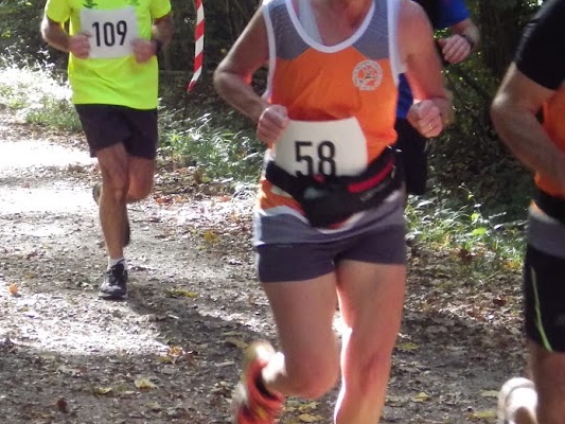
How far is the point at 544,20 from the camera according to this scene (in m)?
4.13

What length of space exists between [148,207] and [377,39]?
7323 millimetres

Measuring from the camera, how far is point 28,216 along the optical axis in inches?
441

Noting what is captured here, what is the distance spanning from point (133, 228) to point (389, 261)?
6255 millimetres

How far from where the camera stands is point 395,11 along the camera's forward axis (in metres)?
4.75

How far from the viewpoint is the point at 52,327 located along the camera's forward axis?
26.1 feet

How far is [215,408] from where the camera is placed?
6.80 m

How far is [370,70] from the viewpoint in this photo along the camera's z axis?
472 centimetres

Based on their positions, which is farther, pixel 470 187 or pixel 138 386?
pixel 470 187

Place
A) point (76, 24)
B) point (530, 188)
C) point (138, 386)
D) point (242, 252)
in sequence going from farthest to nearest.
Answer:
point (530, 188) > point (242, 252) > point (76, 24) > point (138, 386)

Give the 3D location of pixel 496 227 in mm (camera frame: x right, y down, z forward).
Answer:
(1694, 119, 11336)

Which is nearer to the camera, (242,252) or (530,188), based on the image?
(242,252)

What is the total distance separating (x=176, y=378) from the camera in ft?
23.5

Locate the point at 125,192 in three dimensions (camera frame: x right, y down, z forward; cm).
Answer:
(-94, -12, 840)

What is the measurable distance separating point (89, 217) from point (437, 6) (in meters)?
5.04

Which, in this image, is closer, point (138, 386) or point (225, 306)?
point (138, 386)

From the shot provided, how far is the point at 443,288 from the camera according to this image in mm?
9427

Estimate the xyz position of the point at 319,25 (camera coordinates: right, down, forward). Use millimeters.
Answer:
(125, -628, 4737)

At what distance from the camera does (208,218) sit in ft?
37.3

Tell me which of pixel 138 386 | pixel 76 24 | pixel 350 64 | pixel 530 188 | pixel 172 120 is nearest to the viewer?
pixel 350 64

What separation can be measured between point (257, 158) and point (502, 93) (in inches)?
392

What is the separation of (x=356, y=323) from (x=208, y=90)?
14268 mm

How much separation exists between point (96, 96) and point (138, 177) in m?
0.57
